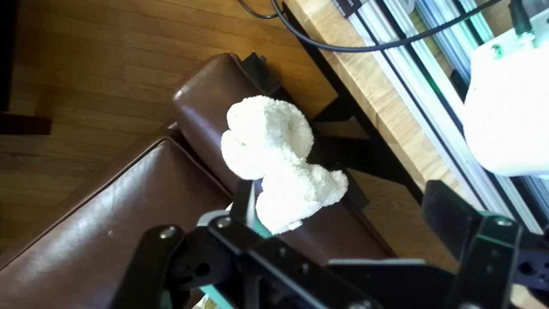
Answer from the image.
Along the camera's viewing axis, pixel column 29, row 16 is 92.9 cm out.
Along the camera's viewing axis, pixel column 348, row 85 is 38.8 cm out.
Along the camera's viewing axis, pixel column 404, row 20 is 33.4 cm out.
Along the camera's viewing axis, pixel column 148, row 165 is 59.0 cm out.
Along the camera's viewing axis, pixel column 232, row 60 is 42.6 cm out.
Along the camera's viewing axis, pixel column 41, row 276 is 57.1 cm out.
